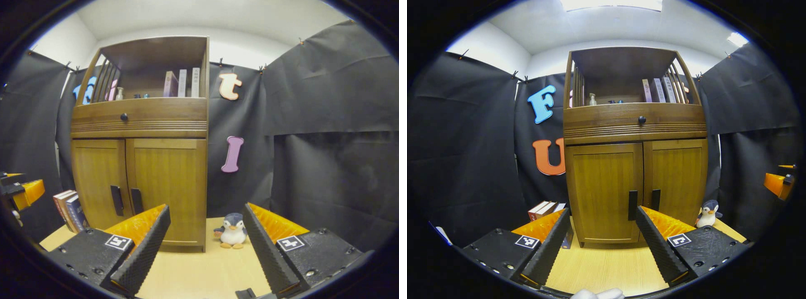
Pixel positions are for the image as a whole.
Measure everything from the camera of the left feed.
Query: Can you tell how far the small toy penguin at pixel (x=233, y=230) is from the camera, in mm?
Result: 557 mm
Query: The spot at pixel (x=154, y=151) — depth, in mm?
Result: 465 mm
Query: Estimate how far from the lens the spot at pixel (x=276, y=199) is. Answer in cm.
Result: 91.9 cm
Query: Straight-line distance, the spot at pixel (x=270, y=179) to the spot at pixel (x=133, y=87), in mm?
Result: 1277 mm
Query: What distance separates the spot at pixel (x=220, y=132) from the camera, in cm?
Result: 104.5 cm
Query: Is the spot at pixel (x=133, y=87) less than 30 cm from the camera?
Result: no
